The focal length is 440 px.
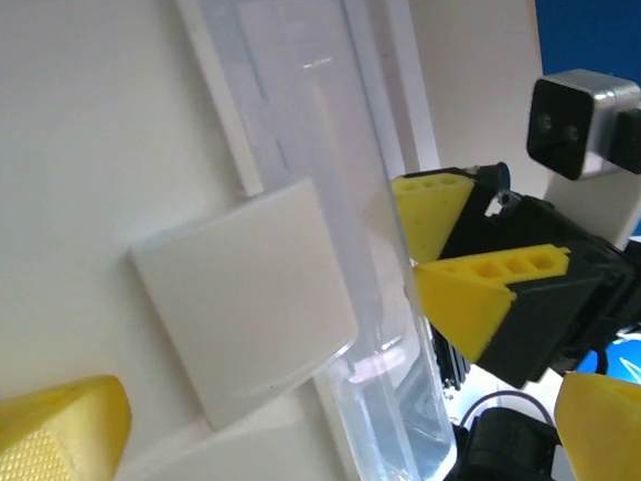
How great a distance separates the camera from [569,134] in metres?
0.185

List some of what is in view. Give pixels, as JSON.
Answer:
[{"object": "latch", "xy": [242, 291]}]

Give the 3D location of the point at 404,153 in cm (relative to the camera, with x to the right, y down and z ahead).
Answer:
(9.8, -10.1, 50.4)

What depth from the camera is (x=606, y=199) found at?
0.649 feet

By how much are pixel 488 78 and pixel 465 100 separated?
1.68 inches

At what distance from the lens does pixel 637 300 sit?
18.1 centimetres

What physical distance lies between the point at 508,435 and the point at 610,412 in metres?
0.367

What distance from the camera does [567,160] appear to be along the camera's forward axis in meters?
0.190

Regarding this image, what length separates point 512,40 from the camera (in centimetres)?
55.9

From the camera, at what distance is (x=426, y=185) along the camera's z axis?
0.236 meters

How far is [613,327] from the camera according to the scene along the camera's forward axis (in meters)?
0.182

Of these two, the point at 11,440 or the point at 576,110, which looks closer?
the point at 11,440

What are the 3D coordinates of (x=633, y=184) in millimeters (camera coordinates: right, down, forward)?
(138, -25, 186)

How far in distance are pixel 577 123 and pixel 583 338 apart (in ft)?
0.300

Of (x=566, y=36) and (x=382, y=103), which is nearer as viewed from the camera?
(x=382, y=103)

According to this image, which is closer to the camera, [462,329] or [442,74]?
[462,329]

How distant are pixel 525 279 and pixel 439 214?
0.083m

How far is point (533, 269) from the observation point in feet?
0.536
